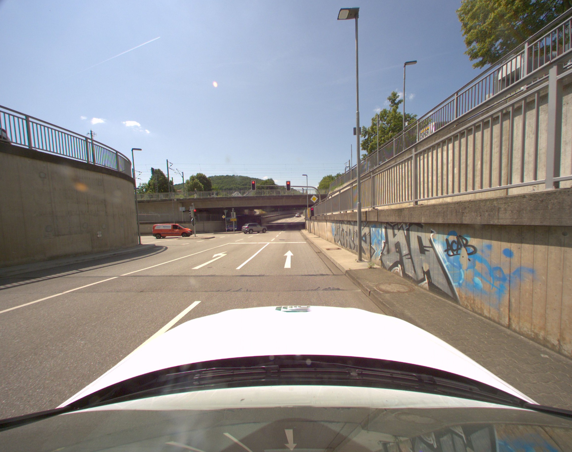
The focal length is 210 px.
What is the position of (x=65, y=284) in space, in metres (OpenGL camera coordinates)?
(-5.88, -1.55, -5.59)

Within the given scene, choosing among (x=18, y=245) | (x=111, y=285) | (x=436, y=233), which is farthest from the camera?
(x=18, y=245)

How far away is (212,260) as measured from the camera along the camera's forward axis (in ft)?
29.7

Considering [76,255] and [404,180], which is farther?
[76,255]

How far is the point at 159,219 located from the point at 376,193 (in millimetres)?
42620

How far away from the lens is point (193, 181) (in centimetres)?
6867

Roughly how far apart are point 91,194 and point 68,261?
154 inches

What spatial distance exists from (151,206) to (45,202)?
34.5 m

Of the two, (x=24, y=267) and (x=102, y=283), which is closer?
(x=102, y=283)

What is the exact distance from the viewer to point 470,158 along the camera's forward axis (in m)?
3.16

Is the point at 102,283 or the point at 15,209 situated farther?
the point at 15,209

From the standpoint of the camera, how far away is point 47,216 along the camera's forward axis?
882 cm

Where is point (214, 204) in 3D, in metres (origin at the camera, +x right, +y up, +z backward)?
(-14.69, 3.80, -41.42)

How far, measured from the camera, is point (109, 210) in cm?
1200

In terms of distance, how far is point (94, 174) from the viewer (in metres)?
11.1

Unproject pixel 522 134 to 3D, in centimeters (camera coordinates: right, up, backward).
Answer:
(268, 102, -246)

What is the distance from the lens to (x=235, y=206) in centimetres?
4208

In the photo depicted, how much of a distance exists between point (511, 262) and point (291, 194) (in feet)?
128

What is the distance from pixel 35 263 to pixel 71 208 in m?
2.80

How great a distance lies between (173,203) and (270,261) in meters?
38.0

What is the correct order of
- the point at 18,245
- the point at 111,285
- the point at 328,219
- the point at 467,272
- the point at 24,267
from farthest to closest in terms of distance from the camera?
1. the point at 328,219
2. the point at 18,245
3. the point at 24,267
4. the point at 111,285
5. the point at 467,272

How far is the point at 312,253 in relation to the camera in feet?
35.3

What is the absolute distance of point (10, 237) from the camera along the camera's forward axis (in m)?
7.59
